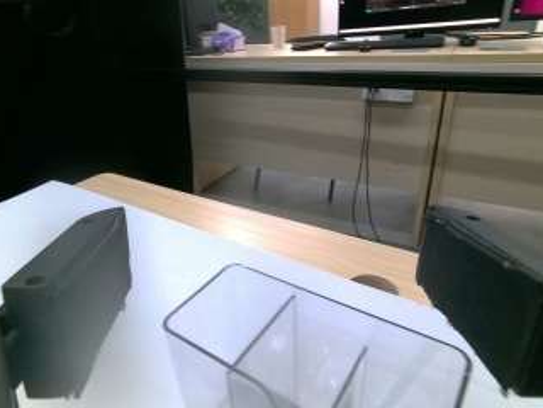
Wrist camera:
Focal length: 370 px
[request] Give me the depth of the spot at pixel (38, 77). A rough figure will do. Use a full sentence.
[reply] From the viewpoint of this photo, the spot at pixel (38, 77) is 1.4 metres away.
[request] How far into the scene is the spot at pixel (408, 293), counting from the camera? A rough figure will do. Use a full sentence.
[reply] From the lens, the spot at pixel (408, 293) is about 0.4 metres away.
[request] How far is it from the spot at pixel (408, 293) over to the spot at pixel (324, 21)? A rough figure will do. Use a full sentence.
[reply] A string stretched from the spot at pixel (408, 293) to the spot at pixel (324, 21) would measure 4.1 metres.
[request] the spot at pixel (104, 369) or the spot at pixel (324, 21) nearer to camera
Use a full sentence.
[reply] Of the two, the spot at pixel (104, 369) and the spot at pixel (324, 21), the one nearest the camera is the spot at pixel (104, 369).
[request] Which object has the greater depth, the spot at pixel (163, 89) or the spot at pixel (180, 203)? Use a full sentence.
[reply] Of the spot at pixel (163, 89) and the spot at pixel (180, 203), the one farther from the camera is the spot at pixel (163, 89).
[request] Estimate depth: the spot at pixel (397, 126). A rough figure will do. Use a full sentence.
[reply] From the viewpoint of this photo, the spot at pixel (397, 126) is 1.4 metres away.
